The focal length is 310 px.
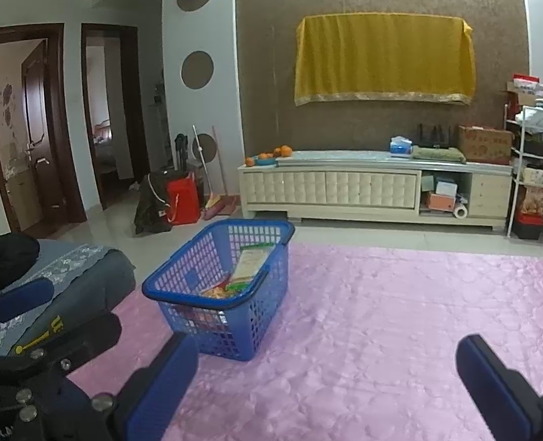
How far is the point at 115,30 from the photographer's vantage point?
271.8 cm

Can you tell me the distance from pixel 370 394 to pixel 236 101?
210.2 centimetres

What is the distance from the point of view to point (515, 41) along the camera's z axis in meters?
1.283

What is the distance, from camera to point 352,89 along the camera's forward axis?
5.782 ft

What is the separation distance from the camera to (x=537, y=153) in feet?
4.001

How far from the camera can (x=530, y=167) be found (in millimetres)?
1262

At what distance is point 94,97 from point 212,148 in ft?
9.375

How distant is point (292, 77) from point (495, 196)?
149.1 cm

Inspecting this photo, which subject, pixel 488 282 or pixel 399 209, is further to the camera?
pixel 399 209

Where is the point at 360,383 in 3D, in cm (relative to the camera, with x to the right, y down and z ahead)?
(10.8, 20.9, 34.7)

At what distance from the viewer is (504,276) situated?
0.494m

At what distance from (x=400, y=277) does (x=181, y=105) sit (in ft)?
7.181

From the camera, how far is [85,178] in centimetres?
261.5

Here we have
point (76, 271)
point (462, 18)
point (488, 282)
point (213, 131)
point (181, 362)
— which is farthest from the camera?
point (213, 131)

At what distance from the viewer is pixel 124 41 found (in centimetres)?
298.3

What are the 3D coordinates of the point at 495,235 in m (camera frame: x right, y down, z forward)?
(1.299, 0.068, 1.474)

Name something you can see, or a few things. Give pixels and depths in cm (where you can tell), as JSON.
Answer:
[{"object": "white cabinet", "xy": [376, 191], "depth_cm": 169.8}, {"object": "snacks", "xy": [244, 272]}, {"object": "grey chair cover", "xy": [87, 267], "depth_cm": 79.4}, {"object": "basket", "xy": [218, 292]}, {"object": "yellow drape", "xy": [383, 59], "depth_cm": 162.5}]

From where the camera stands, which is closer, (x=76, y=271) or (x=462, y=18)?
(x=76, y=271)
